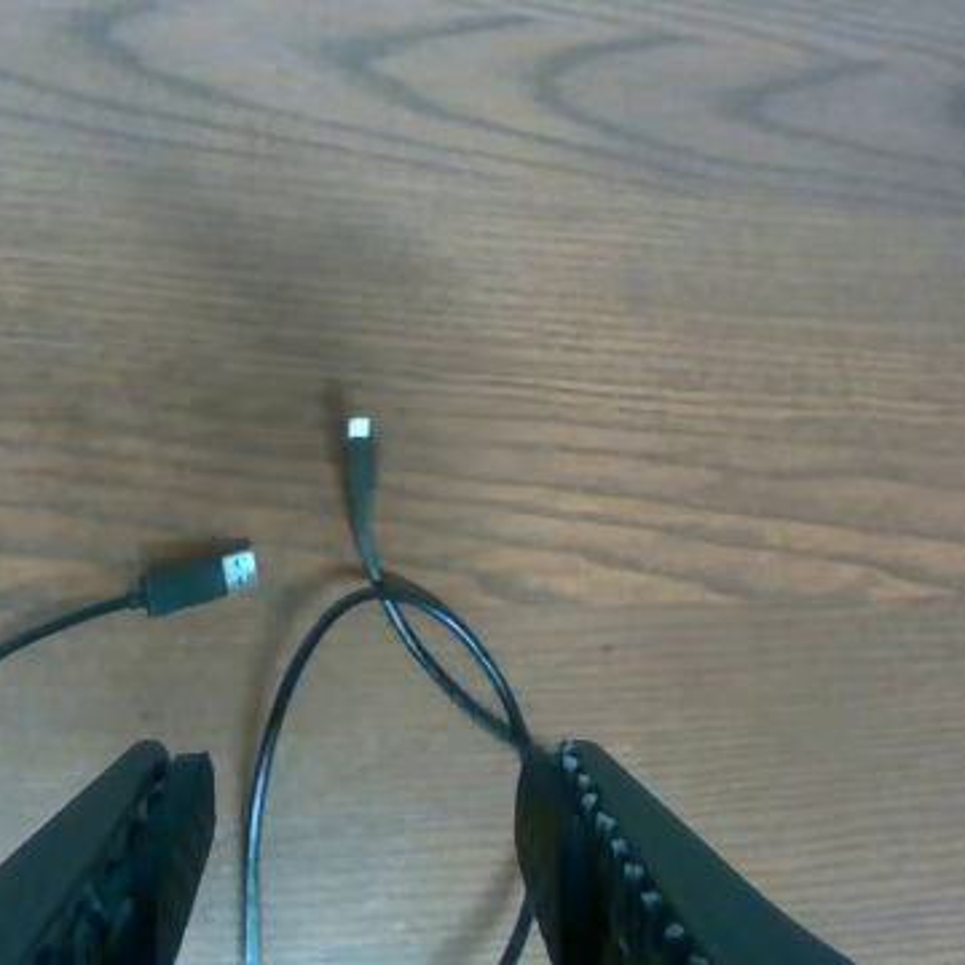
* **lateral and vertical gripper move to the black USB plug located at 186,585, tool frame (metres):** left 0.062, down 0.090
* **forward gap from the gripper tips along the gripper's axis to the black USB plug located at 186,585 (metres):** 0.180
